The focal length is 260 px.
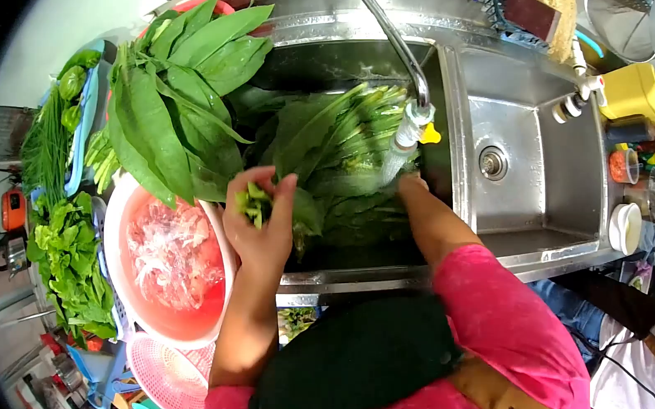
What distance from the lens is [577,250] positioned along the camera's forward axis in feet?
1.293

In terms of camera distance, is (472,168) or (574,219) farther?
(574,219)

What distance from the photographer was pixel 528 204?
65.8cm

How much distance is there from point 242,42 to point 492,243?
82.6cm

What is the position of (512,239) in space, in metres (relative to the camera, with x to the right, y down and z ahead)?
(0.601, 0.103, 0.670)

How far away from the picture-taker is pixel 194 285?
1.264 feet

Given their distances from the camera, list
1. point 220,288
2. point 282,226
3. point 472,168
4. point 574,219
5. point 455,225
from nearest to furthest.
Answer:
point 282,226 < point 455,225 < point 220,288 < point 472,168 < point 574,219

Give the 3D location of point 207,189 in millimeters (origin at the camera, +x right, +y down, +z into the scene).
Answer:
(-151, -21, 296)

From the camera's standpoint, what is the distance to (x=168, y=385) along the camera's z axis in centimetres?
53.5

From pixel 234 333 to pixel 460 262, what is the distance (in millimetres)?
285

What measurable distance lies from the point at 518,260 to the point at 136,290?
0.797m

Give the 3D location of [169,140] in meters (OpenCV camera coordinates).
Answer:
(-0.192, -0.080, 0.258)

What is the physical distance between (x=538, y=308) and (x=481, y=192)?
0.606 meters

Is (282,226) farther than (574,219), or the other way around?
(574,219)

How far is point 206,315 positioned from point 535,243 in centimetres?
96.8

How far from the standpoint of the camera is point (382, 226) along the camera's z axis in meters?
0.652

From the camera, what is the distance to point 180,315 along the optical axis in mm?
386

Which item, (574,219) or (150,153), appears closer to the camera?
(150,153)

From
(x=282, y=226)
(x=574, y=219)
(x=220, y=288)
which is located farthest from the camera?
(x=574, y=219)

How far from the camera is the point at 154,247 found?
36.5 cm

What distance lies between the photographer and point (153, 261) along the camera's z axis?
370 millimetres

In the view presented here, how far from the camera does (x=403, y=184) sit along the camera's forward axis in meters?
0.557

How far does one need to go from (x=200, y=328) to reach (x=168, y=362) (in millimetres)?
404
